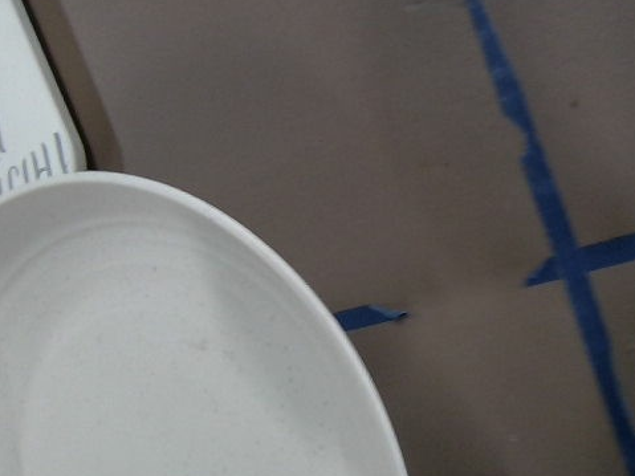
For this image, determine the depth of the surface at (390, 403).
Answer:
~28.3 cm.
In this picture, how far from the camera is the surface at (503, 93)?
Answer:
~23.7 cm.
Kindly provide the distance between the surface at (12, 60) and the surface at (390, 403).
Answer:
~28.8 cm.
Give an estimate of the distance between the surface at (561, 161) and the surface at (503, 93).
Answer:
~3.5 cm.
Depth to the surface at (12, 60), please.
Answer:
~36.6 cm.
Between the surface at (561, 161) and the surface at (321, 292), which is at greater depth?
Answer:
The surface at (321, 292).
